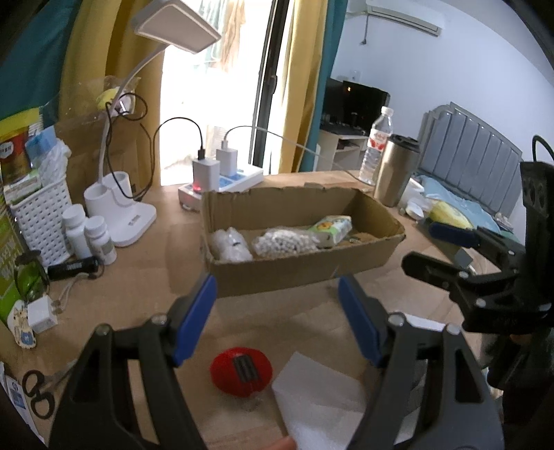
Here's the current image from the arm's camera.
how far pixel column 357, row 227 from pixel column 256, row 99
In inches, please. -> Approx. 42.4in.
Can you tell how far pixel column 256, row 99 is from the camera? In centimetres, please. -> Approx. 109.6cm.
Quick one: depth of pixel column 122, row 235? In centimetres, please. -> Approx. 24.6cm.
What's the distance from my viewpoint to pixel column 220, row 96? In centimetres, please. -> Approx. 140.8cm.
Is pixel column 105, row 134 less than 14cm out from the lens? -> Nope.
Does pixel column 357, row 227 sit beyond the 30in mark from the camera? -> Nope.
